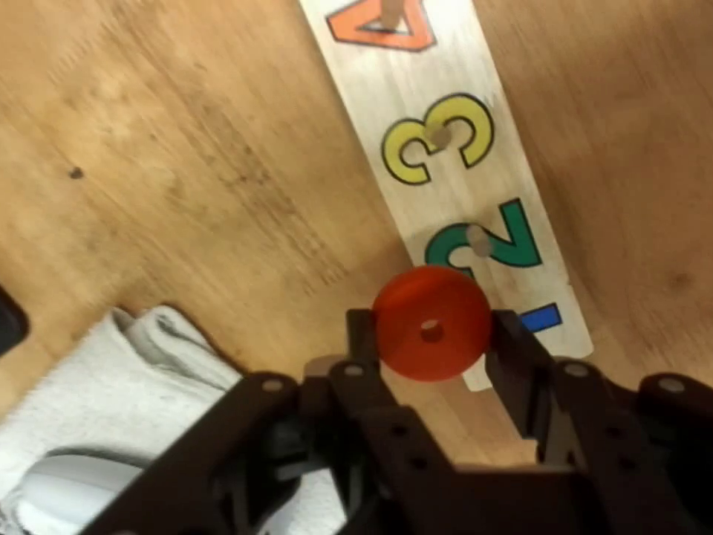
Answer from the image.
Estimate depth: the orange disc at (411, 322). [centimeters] 16.3cm
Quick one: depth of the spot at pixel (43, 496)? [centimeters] 24.8cm
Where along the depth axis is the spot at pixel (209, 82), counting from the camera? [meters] 0.211m
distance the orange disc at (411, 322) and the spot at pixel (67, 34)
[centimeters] 17.4cm
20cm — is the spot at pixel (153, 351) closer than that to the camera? no
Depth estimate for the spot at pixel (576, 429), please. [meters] 0.098m
